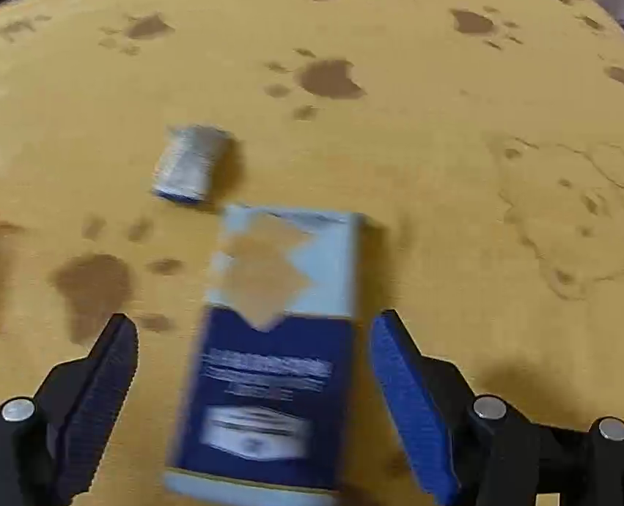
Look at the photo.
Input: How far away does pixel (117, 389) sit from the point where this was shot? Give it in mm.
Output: approximately 94 mm
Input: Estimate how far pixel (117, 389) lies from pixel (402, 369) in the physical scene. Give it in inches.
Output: approximately 2.5 in
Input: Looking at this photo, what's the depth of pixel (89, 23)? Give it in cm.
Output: approximately 32.1 cm
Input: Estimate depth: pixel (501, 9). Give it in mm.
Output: approximately 314 mm
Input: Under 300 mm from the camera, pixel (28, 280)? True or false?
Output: true
